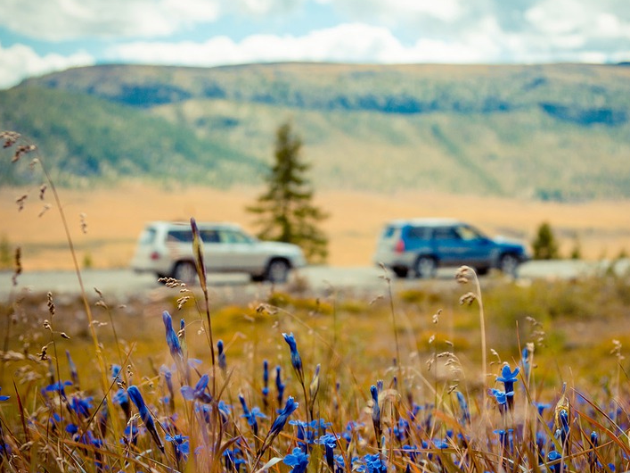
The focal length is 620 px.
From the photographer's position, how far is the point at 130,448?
2.19 metres

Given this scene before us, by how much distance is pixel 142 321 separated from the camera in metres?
10.5

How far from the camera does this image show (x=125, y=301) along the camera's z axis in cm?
1257

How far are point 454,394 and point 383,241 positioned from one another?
16.1 meters

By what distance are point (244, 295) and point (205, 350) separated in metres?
8.19

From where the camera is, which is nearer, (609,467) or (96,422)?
(609,467)

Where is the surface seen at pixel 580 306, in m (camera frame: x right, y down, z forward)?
(4.97, 1.31, 11.16)

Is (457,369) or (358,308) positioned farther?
(358,308)

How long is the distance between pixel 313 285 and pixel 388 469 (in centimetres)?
1430

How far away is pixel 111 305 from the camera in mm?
9300

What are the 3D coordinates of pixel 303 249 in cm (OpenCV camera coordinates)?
(-58, 68, 3203)

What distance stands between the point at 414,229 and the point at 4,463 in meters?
17.2

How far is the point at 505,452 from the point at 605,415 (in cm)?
39

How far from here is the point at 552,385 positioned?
6.03 meters

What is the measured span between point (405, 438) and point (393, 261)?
1637cm

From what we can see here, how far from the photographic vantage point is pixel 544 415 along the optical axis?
3386 mm

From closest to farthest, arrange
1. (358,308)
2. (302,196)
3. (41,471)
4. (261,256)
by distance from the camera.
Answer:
1. (41,471)
2. (358,308)
3. (261,256)
4. (302,196)

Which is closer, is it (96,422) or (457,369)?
(457,369)

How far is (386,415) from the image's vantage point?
8.47ft

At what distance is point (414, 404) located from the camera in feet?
9.93

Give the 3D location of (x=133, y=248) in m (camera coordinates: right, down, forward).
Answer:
(-17.36, 1.21, 60.60)

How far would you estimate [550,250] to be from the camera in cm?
3036

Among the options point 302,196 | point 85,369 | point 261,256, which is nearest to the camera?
point 85,369
